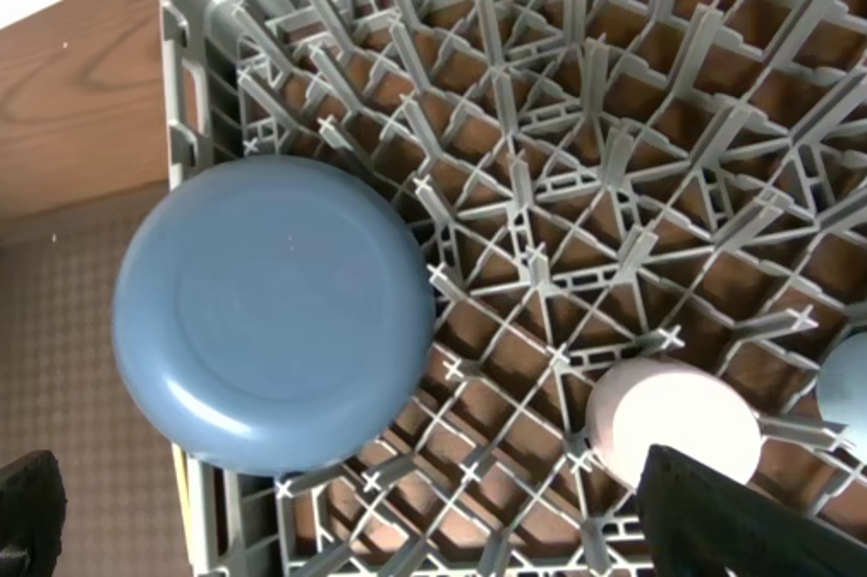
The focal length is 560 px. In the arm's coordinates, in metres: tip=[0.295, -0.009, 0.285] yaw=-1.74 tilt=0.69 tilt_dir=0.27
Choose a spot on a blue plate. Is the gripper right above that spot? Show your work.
Blue plate: pixel (275, 297)
Spot straight below the gripper: (506, 425)
Error right in the picture ≈ -0.109 m
Error up in the picture ≈ 0.071 m
Picture right, in the arm's axes = (cos(yaw), sin(yaw)) = (cos(-1.74), sin(-1.74)) = (-0.168, -0.986)
Picture up, in the arm's axes = (-sin(yaw), cos(yaw)) = (0.986, -0.168)
Move = error right × picture right + error up × picture up = -0.109 × (-0.168, -0.986) + 0.071 × (0.986, -0.168) = (0.088, 0.096) m
New position = tip + move = (0.295, -0.009) + (0.088, 0.096) = (0.383, 0.087) m
Length of the move = √(0.088² + 0.096²) = 0.130 m
Lined up (within 0.02 m)? 0.130 ≥ 0.02, so no
